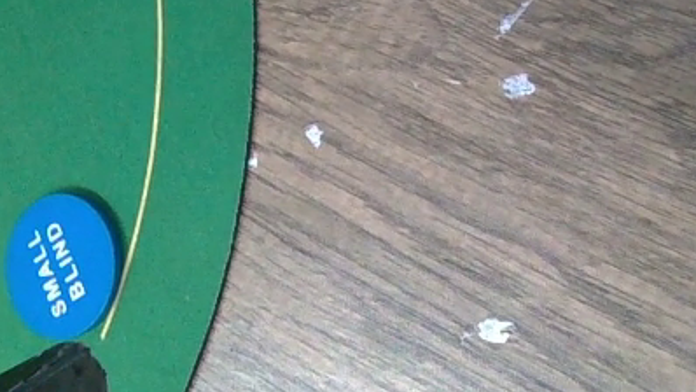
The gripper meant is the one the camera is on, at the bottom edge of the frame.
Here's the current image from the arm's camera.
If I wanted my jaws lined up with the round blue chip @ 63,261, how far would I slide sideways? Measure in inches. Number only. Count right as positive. -5
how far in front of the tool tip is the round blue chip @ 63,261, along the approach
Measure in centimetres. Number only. 12
